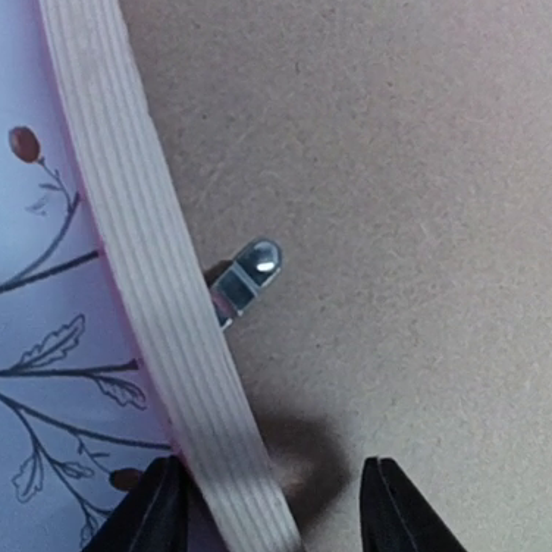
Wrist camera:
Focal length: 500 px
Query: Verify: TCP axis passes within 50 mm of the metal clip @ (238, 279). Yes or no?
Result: Yes
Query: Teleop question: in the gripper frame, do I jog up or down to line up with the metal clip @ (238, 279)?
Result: Up
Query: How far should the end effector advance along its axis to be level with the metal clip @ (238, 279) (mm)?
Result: 28 mm
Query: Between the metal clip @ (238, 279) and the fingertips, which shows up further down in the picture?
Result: The fingertips
